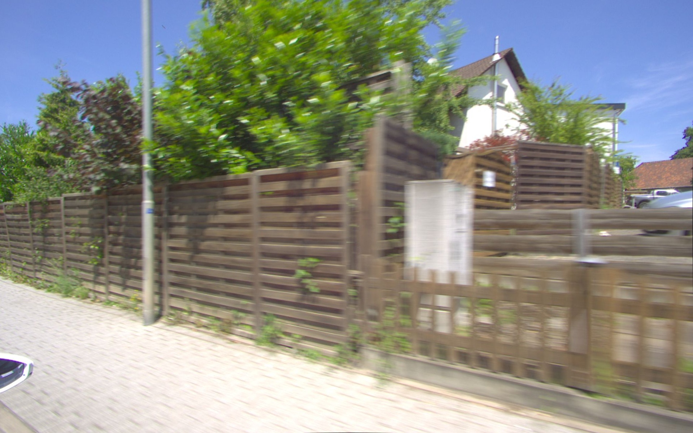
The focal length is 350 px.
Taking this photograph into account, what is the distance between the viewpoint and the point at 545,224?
4.21 meters

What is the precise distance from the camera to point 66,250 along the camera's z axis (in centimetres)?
689

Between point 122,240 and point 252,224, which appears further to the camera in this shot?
point 122,240

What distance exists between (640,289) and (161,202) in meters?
6.01

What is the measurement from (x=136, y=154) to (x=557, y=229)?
18.7 feet

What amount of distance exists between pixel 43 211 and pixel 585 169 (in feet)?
37.3

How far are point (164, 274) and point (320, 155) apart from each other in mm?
3009

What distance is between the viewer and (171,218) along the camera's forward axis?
15.7ft

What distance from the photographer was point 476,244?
4.63 m

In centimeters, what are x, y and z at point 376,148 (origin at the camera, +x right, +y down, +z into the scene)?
(28, -67, 330)

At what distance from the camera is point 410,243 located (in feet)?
12.8

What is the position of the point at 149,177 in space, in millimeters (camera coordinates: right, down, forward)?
(-2604, -576, 4680)

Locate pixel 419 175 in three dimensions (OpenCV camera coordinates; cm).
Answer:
(87, -54, 422)

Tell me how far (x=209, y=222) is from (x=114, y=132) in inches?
77.1

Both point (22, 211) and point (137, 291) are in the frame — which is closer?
point (137, 291)

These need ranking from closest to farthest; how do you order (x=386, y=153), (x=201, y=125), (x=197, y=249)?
(x=386, y=153) → (x=201, y=125) → (x=197, y=249)

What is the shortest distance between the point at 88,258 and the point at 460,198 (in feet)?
20.1

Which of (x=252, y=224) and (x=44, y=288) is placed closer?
(x=252, y=224)

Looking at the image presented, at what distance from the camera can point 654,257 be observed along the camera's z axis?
362cm

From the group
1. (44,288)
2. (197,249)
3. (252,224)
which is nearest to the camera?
(252,224)

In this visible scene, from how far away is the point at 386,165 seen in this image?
341 centimetres

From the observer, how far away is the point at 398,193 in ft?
12.1

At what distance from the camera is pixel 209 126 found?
439 cm
